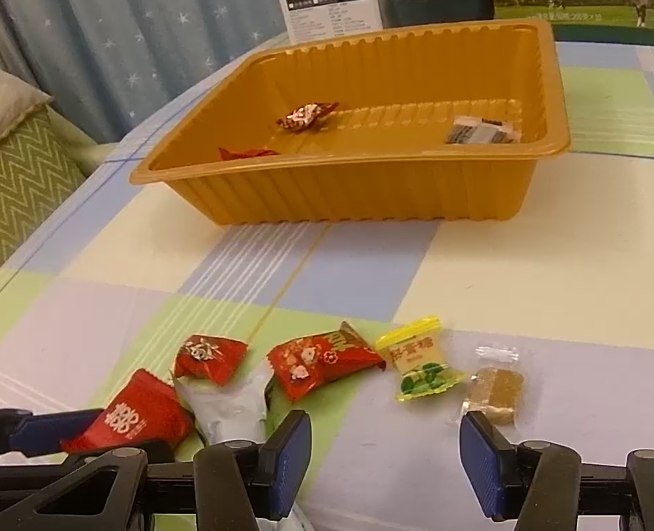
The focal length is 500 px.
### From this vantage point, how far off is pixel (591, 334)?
around 21.1cm

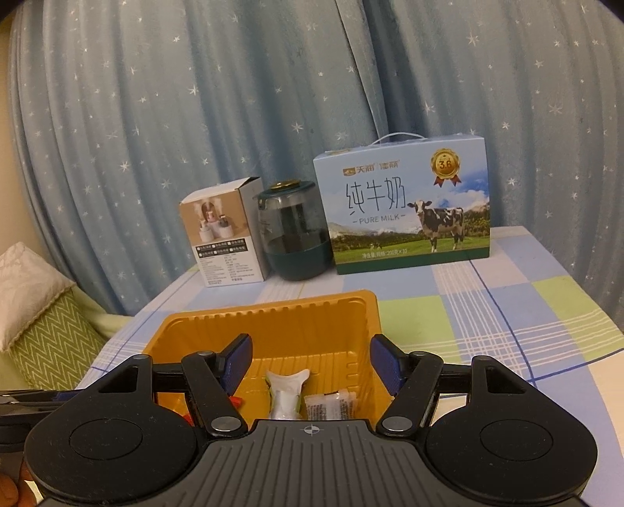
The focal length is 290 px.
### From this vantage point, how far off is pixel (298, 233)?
around 49.2cm

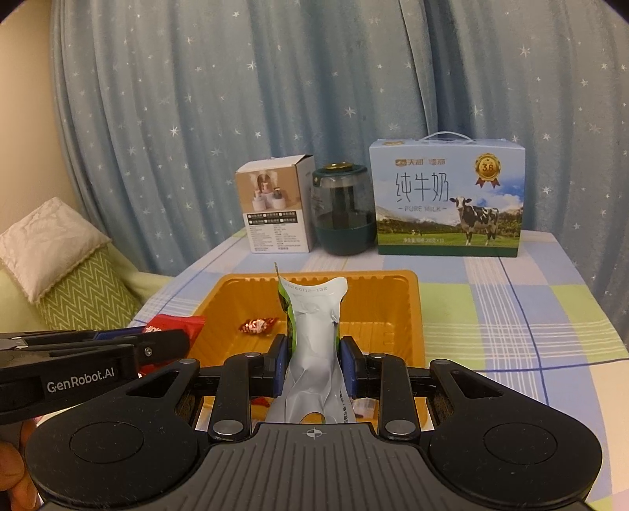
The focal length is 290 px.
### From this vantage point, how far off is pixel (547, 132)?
around 45.2cm

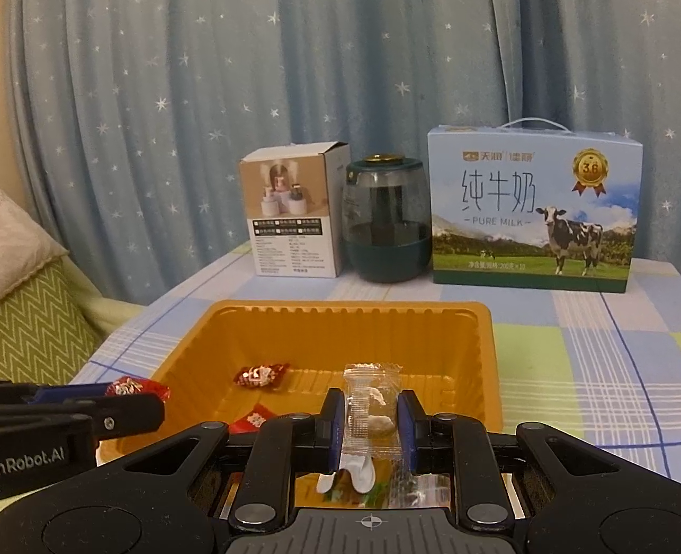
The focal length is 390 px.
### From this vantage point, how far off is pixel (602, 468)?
around 6.1cm

